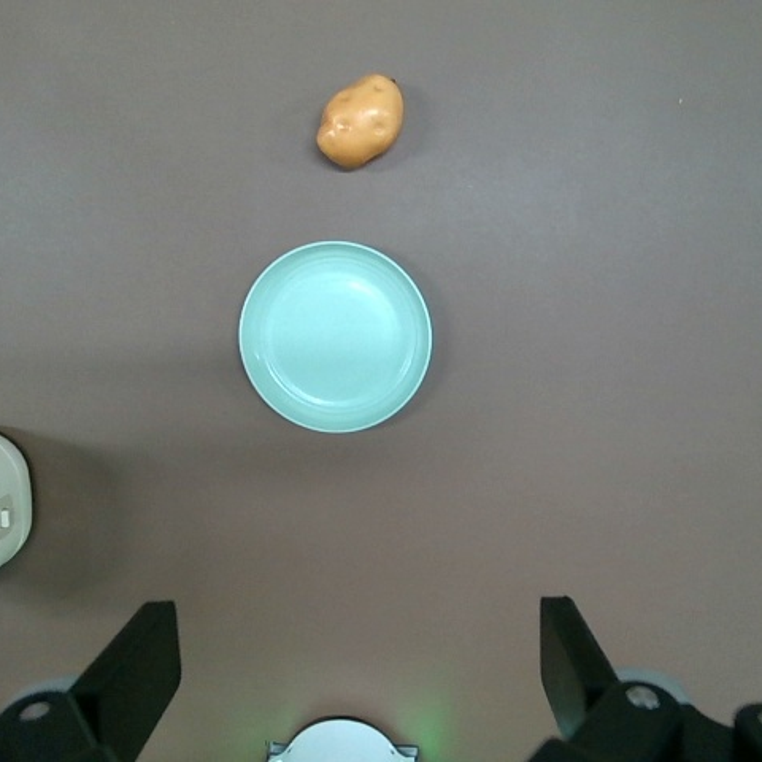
1. Tell me which is wider in reality: the potato located at (359, 123) or the pale green plate located at (334, 335).
a: the pale green plate b: the potato
a: the pale green plate
2. If the potato located at (359, 123) marks the destination, how far should the pale green plate located at (334, 335) travel left/right, up/down and forward/back as the camera sees it?
a: right: 33 mm, up: 192 mm, back: 83 mm b: left: 33 mm, up: 192 mm, back: 83 mm c: left: 33 mm, down: 192 mm, back: 83 mm d: right: 33 mm, down: 192 mm, back: 83 mm
a: right: 33 mm, up: 192 mm, back: 83 mm
